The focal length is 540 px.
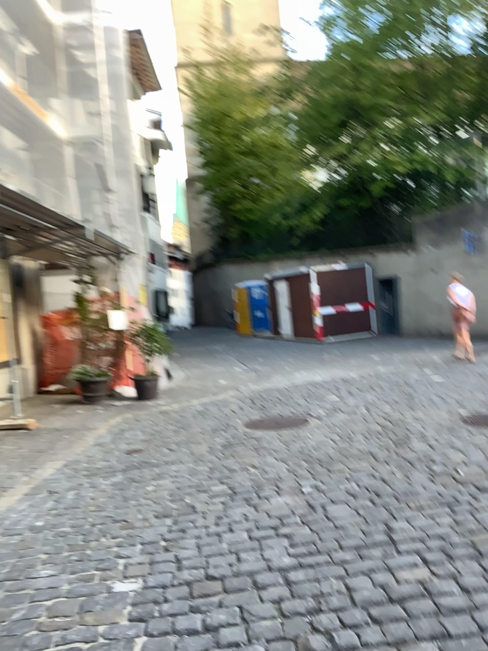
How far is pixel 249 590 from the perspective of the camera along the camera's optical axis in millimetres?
2502

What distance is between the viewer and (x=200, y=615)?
2.34 meters

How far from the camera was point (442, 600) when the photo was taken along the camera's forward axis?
2268 millimetres

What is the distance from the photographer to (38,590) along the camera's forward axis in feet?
8.76

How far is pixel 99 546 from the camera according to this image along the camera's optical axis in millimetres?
3084

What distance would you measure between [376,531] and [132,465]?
230 centimetres

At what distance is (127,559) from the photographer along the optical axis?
9.51 feet

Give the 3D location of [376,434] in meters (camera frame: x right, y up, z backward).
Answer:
(1.18, -1.03, -4.82)

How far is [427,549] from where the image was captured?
270cm

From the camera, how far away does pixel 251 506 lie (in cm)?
348

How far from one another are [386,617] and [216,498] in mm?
1655

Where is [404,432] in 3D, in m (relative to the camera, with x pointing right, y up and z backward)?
(1.43, -1.01, -4.82)

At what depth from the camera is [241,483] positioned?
3912mm

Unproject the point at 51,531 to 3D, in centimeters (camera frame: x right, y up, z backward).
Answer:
(-119, -132, -337)
